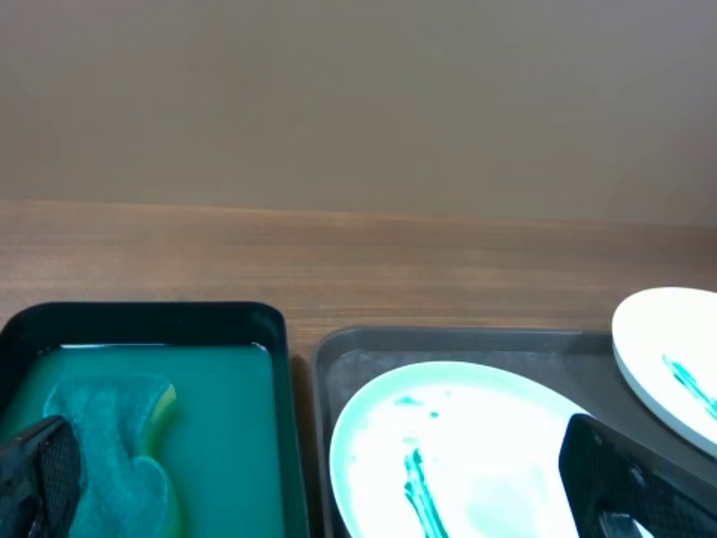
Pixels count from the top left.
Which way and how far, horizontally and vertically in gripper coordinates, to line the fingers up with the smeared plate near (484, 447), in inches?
Right by 4.1 inches, then down by 6.4 inches.

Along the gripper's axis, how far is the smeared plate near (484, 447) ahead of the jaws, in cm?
15.5 centimeters.

